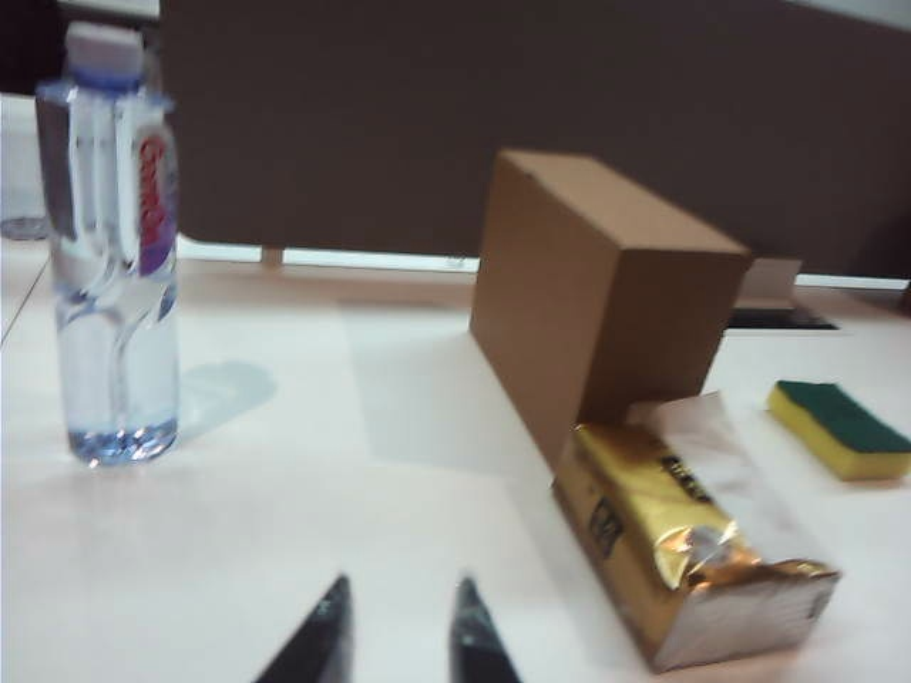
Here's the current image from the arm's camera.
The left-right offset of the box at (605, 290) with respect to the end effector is 3.5 in to the right.
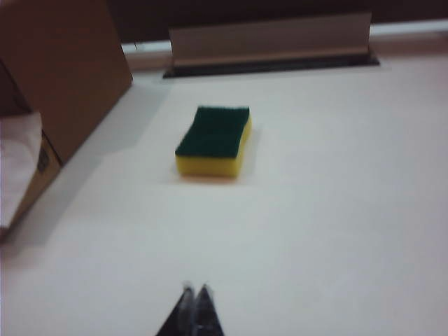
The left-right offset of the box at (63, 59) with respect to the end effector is 7.9 in to the left.
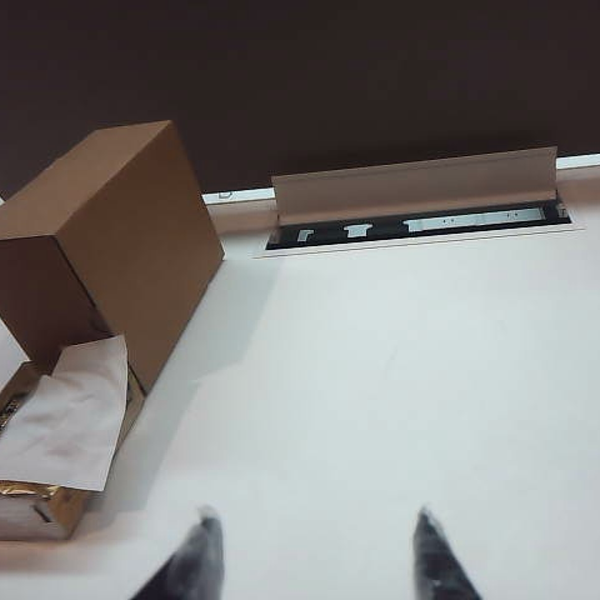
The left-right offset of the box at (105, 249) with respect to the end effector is 8.8 in to the left.
